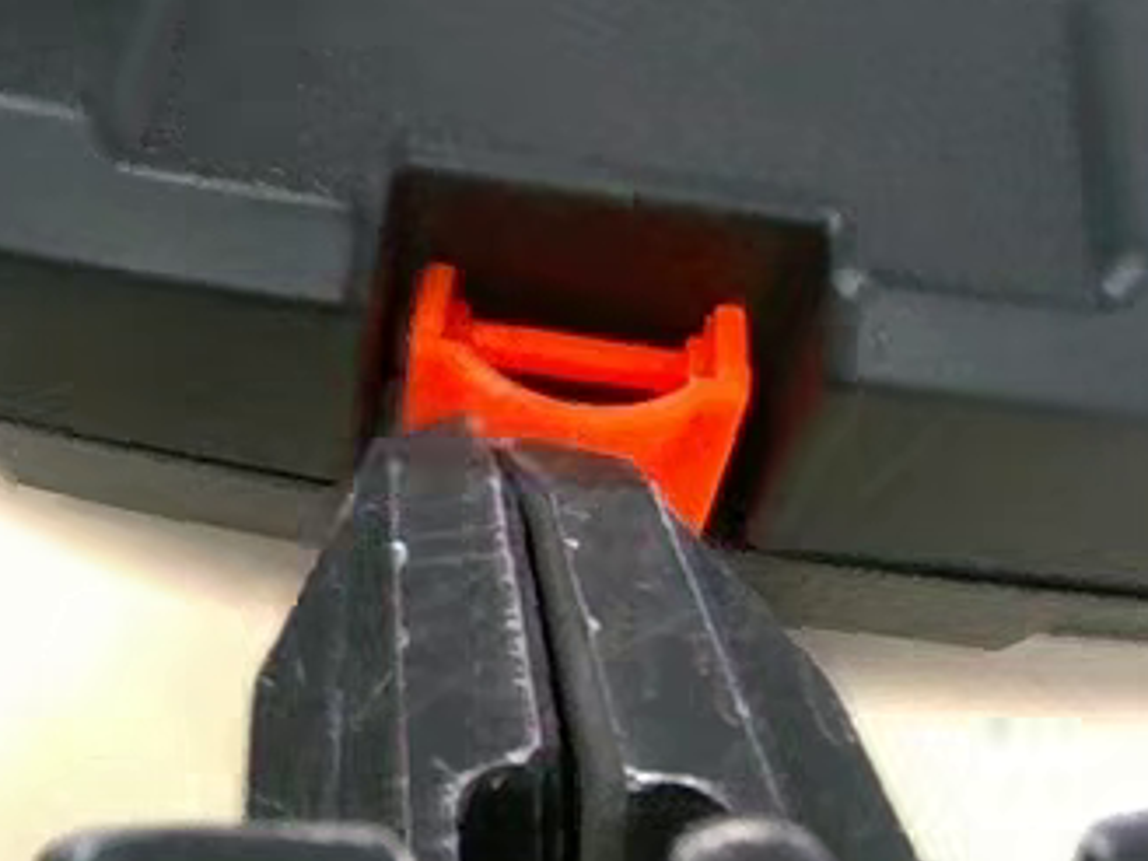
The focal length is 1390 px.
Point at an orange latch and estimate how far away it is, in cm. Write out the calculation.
Position in the image: (565, 365)
Endpoints: (403, 375), (743, 419)
Size in pixels = √((743 − 403)² + (419 − 375)²) = 343 px
Actual size ≈ 2.4 cm
Distance from the camera = focal length × actual size ÷ size in pixels = 1390 × 2.4 ÷ 343 = 9.7 cm
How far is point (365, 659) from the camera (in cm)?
6.8
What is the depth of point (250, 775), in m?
0.066
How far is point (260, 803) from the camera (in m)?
0.064
